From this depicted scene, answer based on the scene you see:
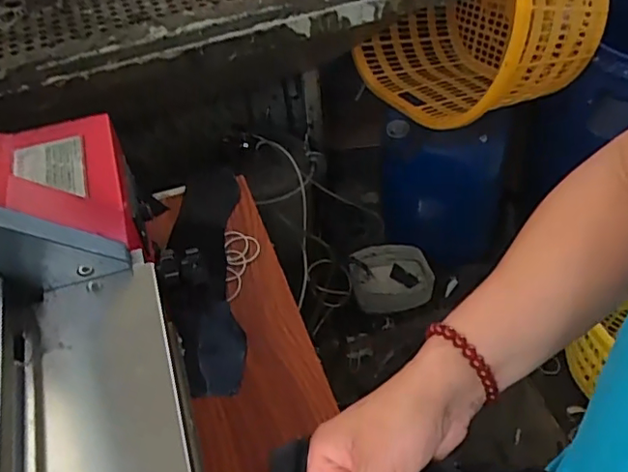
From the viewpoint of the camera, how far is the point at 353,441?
33.6cm

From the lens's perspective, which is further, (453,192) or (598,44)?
(453,192)

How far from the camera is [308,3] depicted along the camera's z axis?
3.136 ft

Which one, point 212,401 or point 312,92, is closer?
point 212,401

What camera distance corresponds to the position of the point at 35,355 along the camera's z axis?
44.4 centimetres

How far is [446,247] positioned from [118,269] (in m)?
1.204

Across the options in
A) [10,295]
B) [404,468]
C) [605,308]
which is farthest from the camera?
[10,295]

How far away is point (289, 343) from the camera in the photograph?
638 mm

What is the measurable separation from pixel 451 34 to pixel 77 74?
1.093 meters

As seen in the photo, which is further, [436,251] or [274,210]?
[436,251]

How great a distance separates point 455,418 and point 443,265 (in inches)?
50.05

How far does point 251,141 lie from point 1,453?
3.308 feet

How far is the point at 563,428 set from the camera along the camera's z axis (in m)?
1.244

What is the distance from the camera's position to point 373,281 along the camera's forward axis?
4.850 feet

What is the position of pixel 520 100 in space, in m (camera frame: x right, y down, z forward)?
(0.434, -0.285, 1.226)

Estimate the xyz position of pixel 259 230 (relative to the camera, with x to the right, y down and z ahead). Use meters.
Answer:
(-0.070, -0.007, 0.749)

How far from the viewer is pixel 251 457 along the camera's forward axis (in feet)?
1.859

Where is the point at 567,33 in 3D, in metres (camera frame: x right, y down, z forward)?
(0.499, -0.398, 1.148)

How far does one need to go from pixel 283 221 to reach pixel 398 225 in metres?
0.337

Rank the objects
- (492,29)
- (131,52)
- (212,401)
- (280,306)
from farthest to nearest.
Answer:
(492,29) > (131,52) > (280,306) > (212,401)

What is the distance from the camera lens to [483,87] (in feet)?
4.608

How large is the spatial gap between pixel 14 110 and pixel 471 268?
1.170 m

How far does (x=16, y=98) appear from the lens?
0.825m
